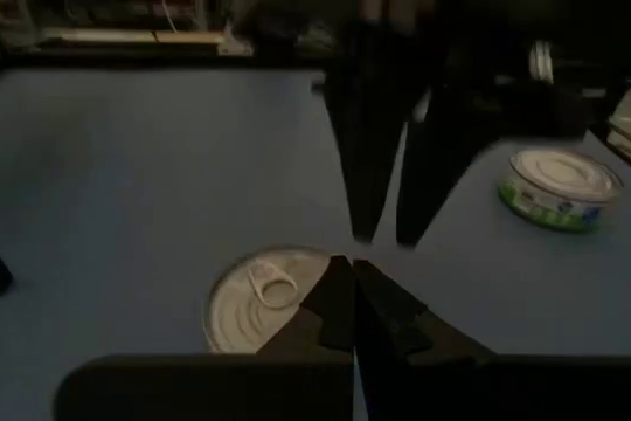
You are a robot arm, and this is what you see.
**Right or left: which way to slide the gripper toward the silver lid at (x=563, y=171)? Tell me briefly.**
To grasp the silver lid at (x=563, y=171), the jaws have to slide right.

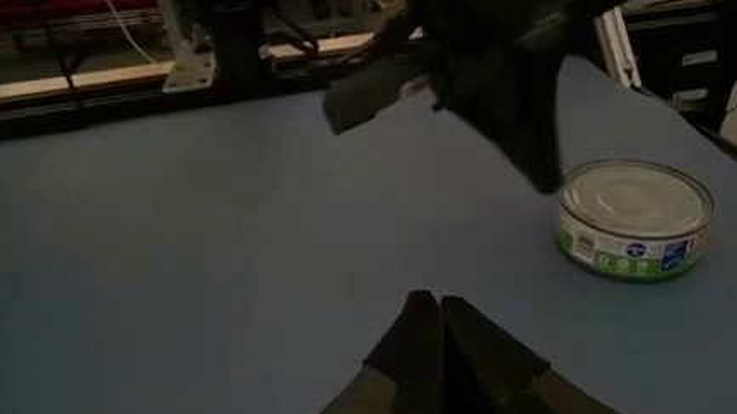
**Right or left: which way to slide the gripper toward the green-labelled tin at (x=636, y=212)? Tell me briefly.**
To grasp the green-labelled tin at (x=636, y=212), the jaws have to slide right.

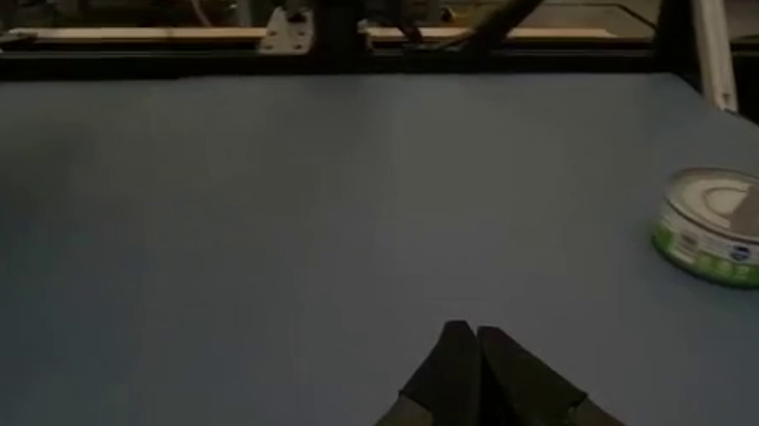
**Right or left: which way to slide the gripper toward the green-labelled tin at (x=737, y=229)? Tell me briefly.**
To grasp the green-labelled tin at (x=737, y=229), the jaws have to slide right.

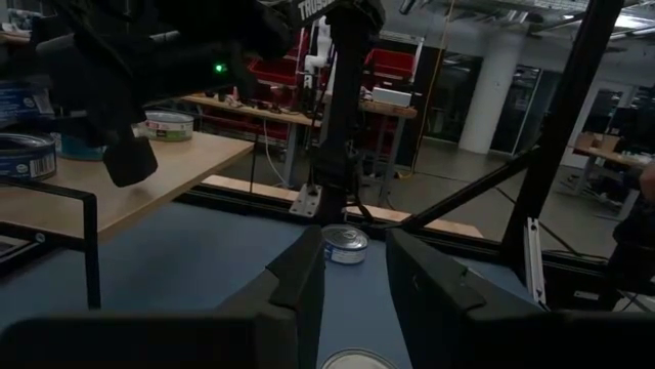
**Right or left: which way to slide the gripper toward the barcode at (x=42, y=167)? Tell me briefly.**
To grasp the barcode at (x=42, y=167), the jaws have to slide left.

